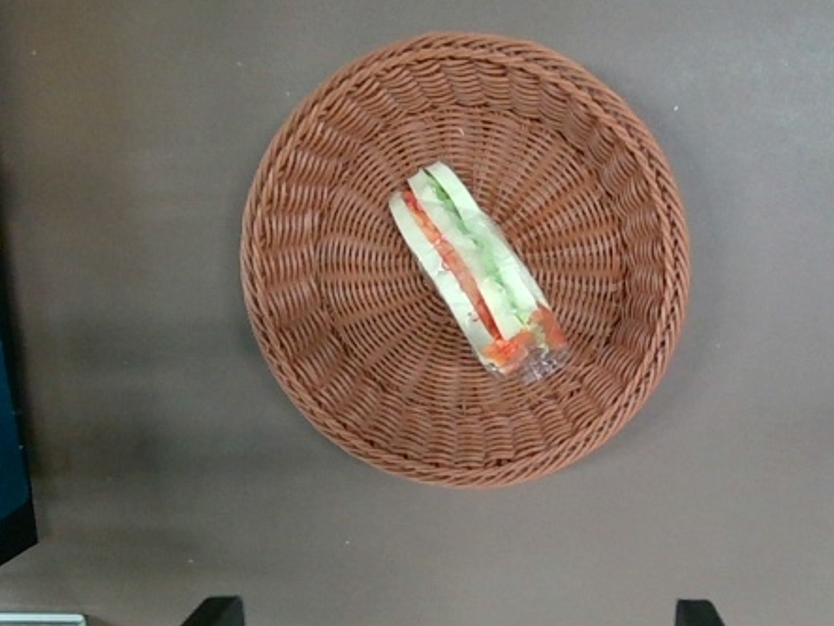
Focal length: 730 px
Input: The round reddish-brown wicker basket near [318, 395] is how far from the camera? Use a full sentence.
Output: The z-distance from the camera to the round reddish-brown wicker basket near [318, 395] is 50.9 centimetres.
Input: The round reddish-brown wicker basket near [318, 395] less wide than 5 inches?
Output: No.
